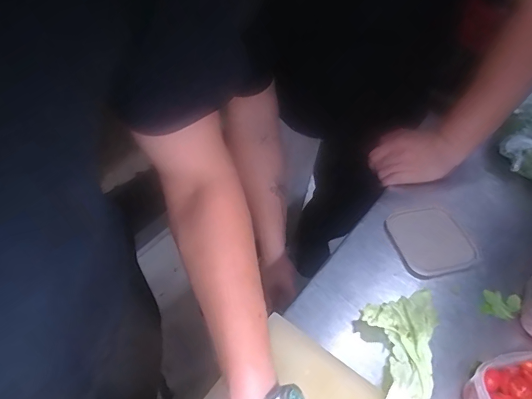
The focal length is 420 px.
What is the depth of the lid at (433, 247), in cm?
62.0
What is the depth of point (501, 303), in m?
0.55
